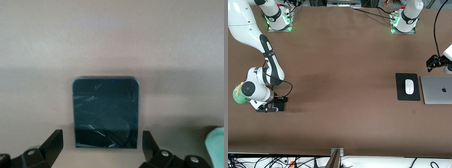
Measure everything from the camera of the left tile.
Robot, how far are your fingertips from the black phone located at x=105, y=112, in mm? 28 mm
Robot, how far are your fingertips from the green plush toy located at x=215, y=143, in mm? 127 mm
